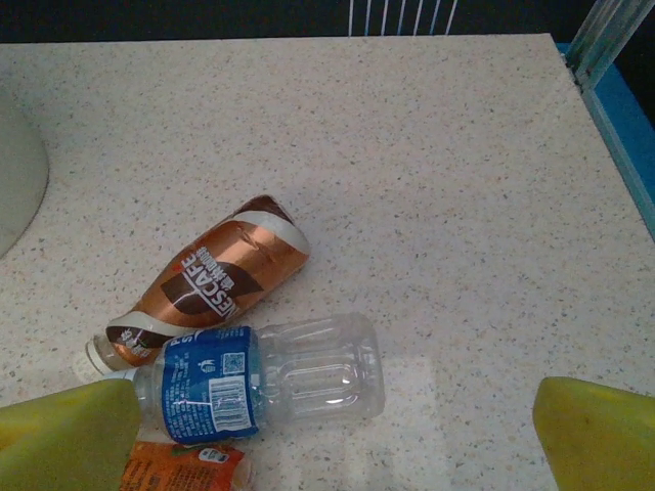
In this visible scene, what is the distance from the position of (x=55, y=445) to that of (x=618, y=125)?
51.8cm

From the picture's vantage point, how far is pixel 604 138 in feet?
1.296

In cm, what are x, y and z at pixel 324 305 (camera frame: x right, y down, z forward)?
(-0.3, 4.1, 29.7)

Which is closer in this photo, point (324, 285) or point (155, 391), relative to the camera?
point (155, 391)

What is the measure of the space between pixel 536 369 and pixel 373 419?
120 mm

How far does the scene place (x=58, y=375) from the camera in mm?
270

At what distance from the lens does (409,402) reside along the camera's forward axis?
10.43 inches

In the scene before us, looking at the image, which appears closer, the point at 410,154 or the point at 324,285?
the point at 324,285

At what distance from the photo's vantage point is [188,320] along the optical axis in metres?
0.248

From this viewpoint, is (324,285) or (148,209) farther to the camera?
(148,209)

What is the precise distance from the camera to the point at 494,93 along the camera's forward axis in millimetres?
408

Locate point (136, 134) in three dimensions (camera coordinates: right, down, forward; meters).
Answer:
(-0.181, -0.108, 0.374)

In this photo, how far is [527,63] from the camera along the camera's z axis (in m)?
0.432

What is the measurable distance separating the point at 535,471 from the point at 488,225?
0.179 metres

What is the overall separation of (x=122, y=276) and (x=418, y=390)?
0.233 metres

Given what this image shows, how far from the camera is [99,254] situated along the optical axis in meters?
0.314

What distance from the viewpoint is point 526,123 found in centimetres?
38.9

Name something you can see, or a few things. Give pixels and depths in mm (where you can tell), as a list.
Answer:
- blue-labelled clear bottle (266,376)
- orange-labelled bottle (179,469): 196 mm
- brown Nescafe bottle (221,278): 247 mm
